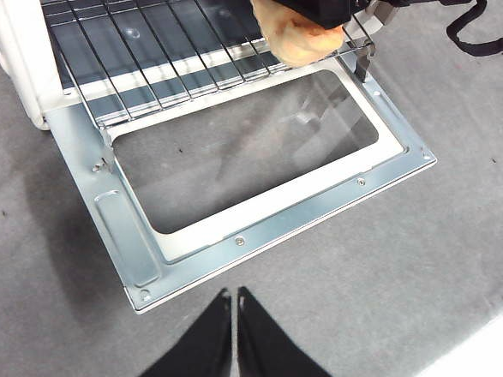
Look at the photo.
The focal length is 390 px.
Q1. How far should the fingers shift up or down, in the wrist frame, to be in line with the lumpy golden-orange bread? Tell me briefly.
A1. Target offset 8.4 cm up.

Q2. How should I move, left or right, to get my gripper in line with the oven? Tell me briefly.
A2. Going by the photo, left.

Q3. Relative to the gripper, is the lumpy golden-orange bread on the left?
A3. No.

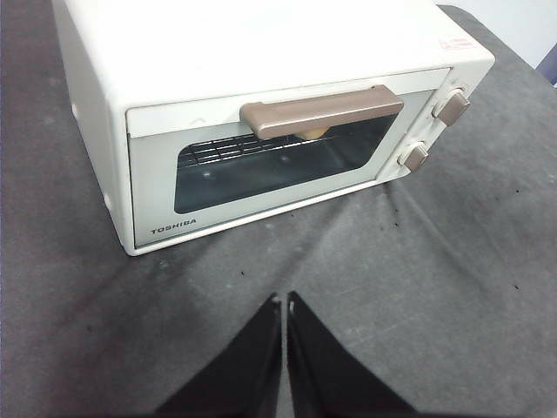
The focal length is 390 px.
Q4. How far should the fingers shift up or down, in the wrist frame, to be in line with the handle? Tell me briefly.
A4. Target offset 3.6 cm up.

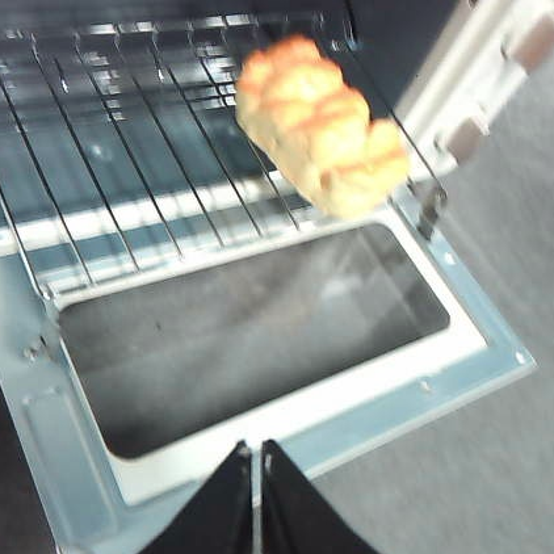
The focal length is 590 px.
Q5. How far should the fingers shift up or down, in the wrist frame, to be in line with the lumpy golden-orange bread? Tell me briefly.
A5. Target offset 4.1 cm up.

